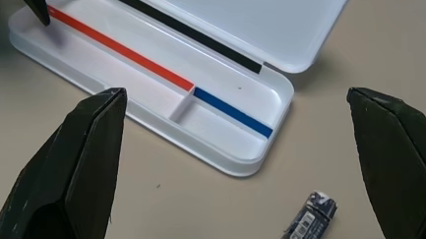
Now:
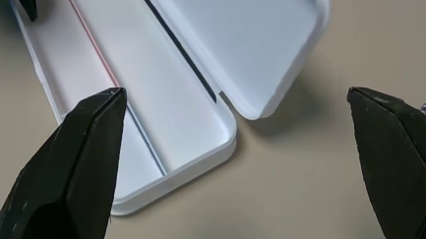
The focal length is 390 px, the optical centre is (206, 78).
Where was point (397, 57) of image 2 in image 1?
[287, 138]
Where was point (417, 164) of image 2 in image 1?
on the gripper
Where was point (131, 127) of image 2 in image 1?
out of view
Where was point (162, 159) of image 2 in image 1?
out of view
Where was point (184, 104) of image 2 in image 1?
hidden
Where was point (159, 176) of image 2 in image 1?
out of view
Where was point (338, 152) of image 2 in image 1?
out of view
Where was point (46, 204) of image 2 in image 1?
on the gripper
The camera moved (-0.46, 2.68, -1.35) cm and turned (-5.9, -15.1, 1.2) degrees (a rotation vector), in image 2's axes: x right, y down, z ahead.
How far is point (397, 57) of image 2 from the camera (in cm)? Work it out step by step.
Same point in image 1: (287, 138)
Lens distortion: small
Without the rotation = (287, 138) rotated by (5.9, 15.1, -1.2) degrees = (403, 98)
Parallax in y = 98 − 57 = 41 px
Pixels from centre = 98 − 78 = 20 px
Depth = (focal length × move down − pixels from centre × move ahead) ÷ parallax = (390 × 2.68 − 20 × (-1.35)) ÷ 41 = (1045.2 − (-27)) ÷ 41 = 1072.2 ÷ 41 = 26.2 cm
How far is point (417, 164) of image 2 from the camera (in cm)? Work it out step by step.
Same point in image 1: it moves with the camera, so can't triangulate
Estimated depth ≈ 8.3 cm
